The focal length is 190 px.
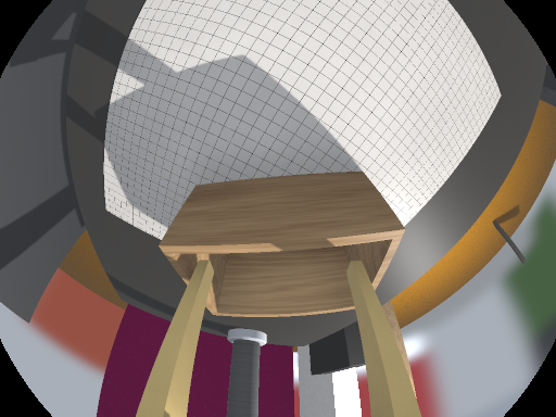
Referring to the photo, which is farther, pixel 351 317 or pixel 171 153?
pixel 351 317

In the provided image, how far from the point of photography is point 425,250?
0.20 metres

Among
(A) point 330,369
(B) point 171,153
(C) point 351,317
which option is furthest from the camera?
(A) point 330,369

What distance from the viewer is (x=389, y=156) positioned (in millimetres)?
127

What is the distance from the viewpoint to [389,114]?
0.353 feet

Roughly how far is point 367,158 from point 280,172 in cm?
6.6

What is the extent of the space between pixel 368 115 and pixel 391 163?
0.04m

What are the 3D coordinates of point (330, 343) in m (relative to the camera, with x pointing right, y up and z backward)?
(0.524, -1.346, -1.521)

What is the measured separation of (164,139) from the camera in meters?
0.12

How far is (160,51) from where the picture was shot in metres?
0.08

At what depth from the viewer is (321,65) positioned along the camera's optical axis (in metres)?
0.09

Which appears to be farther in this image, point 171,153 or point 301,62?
point 171,153

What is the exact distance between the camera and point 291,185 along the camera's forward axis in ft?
0.41

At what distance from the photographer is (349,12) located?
0.07 meters

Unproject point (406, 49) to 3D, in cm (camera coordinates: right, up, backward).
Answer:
(8.8, 10.9, -7.6)
